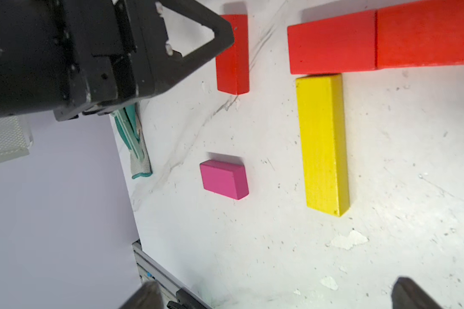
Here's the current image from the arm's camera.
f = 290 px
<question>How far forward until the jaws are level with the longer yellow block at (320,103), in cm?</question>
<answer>11.1cm.</answer>
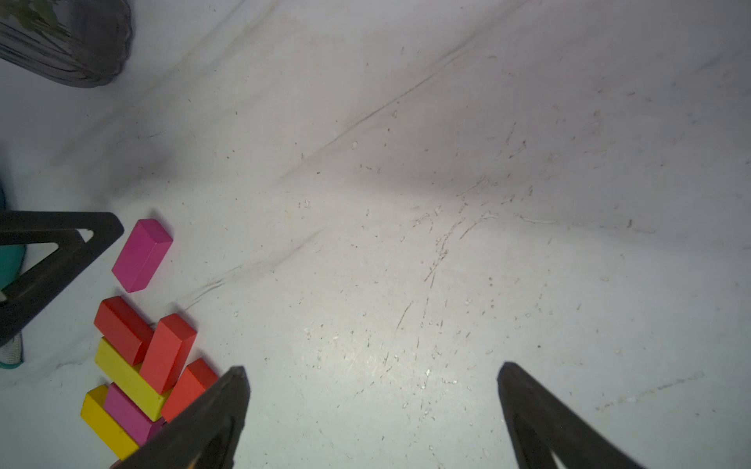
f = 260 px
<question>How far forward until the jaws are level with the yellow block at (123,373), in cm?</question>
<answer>10.1cm.</answer>
